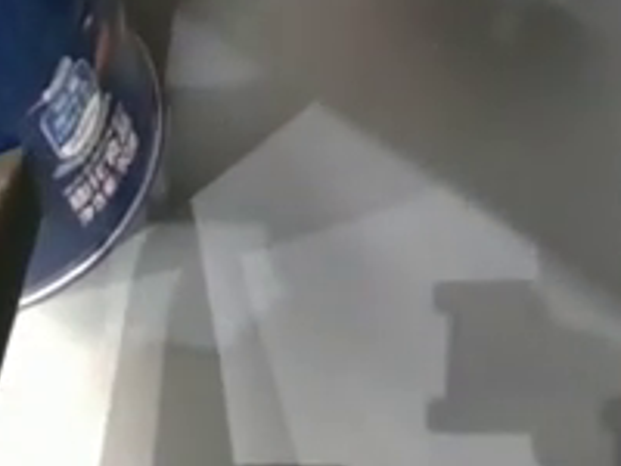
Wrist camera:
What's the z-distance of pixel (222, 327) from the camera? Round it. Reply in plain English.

About 18 centimeters from the camera.

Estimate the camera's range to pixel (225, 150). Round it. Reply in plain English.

Its depth is about 19 centimeters.

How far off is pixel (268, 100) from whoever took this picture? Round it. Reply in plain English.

That's 20 centimeters.

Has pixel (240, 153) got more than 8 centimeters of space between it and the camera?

yes

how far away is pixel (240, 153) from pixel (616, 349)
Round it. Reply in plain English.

Straight line: 8 centimeters.

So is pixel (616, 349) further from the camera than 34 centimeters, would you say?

no

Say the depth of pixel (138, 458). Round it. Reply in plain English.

17 centimeters or so.

